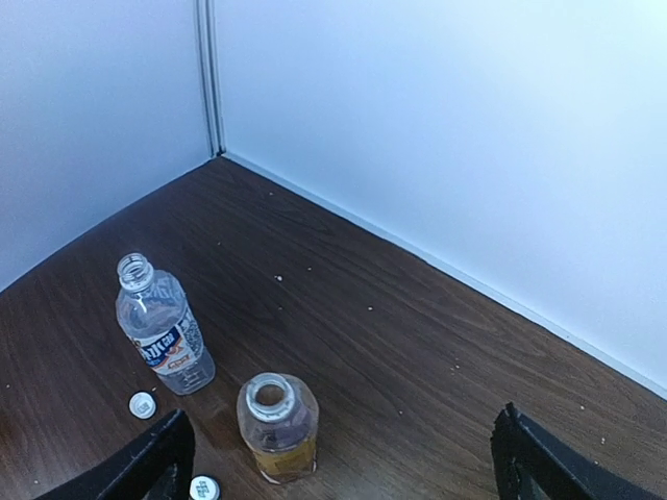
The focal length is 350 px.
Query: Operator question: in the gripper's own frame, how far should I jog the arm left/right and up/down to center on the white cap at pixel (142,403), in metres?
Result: 0.233 m left, then 0.219 m down
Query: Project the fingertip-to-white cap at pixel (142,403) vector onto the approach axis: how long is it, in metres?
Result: Approx. 0.178 m
